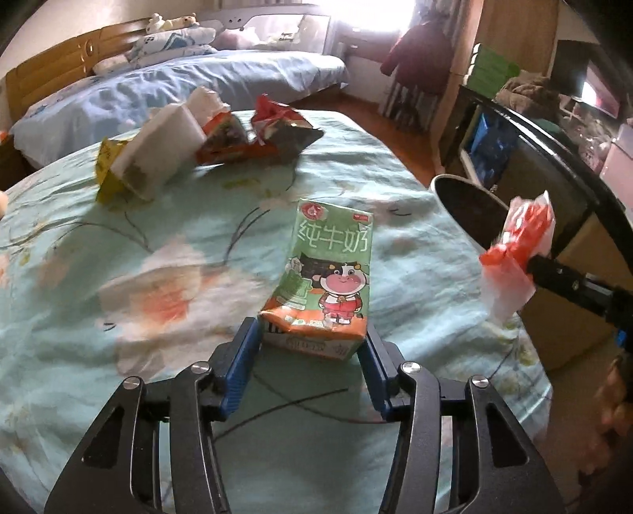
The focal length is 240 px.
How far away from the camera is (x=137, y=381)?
6.4cm

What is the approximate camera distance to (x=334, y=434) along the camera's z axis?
95 mm

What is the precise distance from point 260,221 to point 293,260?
68 mm

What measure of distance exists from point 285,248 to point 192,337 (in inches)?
3.30

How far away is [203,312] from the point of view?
127mm

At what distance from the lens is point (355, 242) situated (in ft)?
0.43

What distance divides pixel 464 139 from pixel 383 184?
45.89 inches

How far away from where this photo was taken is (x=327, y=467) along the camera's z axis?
0.274ft

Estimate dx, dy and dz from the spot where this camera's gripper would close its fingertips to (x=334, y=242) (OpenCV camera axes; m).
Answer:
(0.016, -0.045, 0.001)

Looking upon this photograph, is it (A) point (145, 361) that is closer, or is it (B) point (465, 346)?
(A) point (145, 361)

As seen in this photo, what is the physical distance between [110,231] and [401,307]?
0.747ft

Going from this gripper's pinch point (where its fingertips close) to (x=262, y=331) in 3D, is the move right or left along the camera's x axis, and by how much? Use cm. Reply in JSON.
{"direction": "left", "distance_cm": 1.9}

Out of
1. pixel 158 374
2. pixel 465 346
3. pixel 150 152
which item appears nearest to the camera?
pixel 158 374

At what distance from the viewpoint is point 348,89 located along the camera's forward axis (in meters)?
2.15

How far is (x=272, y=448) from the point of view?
88 millimetres

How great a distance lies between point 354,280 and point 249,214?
0.335 feet

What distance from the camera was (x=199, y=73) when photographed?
45.5 cm

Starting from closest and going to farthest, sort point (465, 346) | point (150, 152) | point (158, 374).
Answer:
point (158, 374) → point (465, 346) → point (150, 152)

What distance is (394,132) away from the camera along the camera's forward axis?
1.78 metres

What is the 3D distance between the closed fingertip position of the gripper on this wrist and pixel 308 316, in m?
0.03

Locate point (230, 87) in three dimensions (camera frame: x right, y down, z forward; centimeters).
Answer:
(-20.9, -48.9, 54.3)

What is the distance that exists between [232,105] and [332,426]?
2.476ft

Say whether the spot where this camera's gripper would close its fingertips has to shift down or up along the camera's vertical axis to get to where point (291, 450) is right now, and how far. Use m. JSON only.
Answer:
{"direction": "down", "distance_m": 0.053}

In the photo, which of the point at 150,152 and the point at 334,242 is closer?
the point at 334,242

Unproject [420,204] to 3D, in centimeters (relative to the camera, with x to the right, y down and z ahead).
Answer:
(11.4, -5.5, 21.7)

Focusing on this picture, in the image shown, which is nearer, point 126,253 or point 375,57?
point 126,253

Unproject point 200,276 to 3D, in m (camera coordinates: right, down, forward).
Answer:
(-0.064, 0.010, 0.142)
